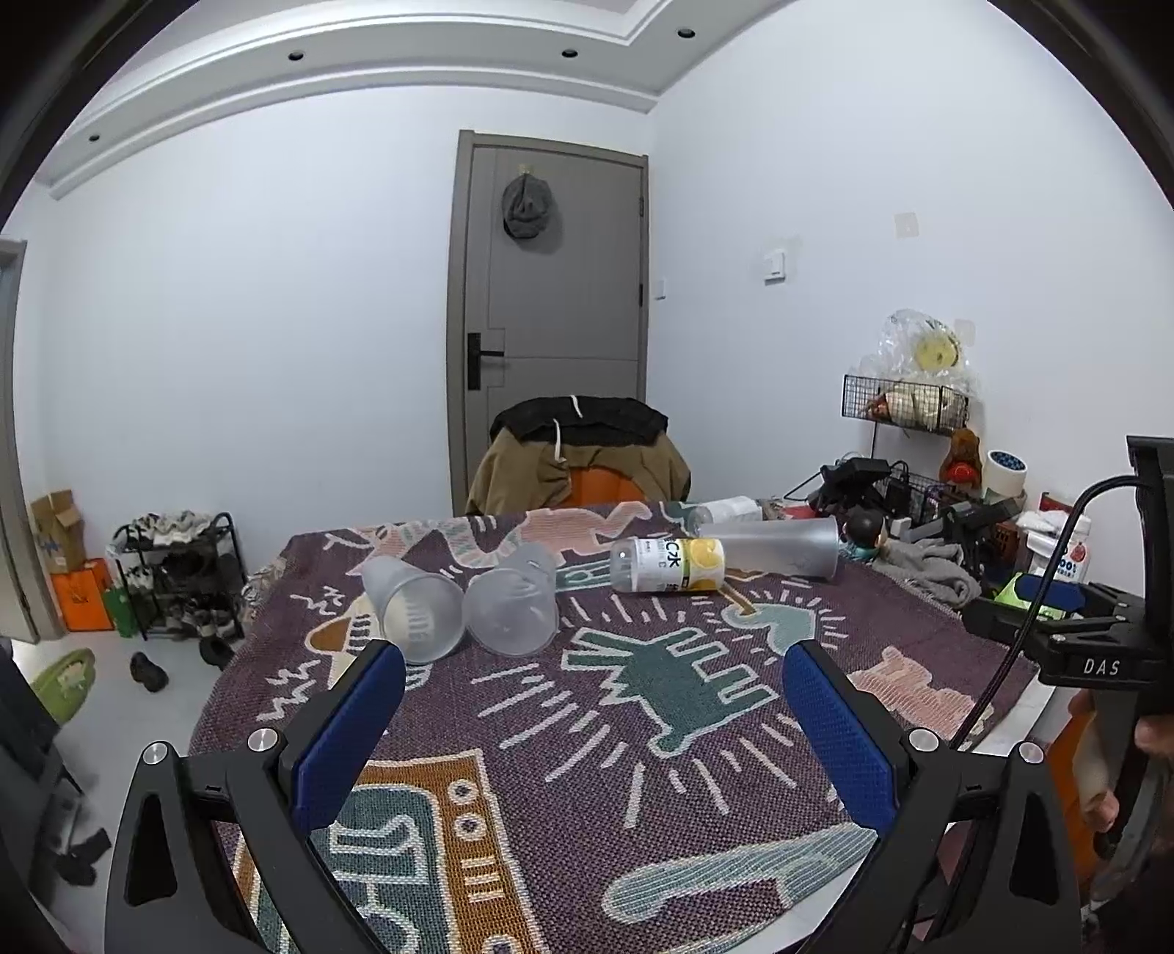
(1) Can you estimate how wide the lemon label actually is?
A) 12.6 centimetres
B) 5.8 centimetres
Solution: B)
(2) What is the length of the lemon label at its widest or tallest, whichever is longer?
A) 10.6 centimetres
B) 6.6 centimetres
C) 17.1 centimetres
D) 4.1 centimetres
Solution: A)
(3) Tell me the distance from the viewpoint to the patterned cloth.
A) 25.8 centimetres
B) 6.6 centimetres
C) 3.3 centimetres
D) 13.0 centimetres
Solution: A)
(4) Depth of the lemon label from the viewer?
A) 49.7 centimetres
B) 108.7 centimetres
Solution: A)
